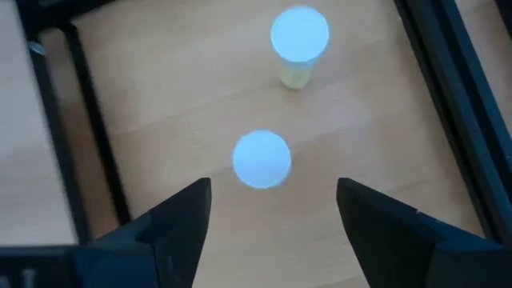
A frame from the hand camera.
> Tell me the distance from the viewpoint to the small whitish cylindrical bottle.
11.7 centimeters
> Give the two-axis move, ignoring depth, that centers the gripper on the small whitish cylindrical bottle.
Right 0.9 centimeters; up 6.0 centimeters
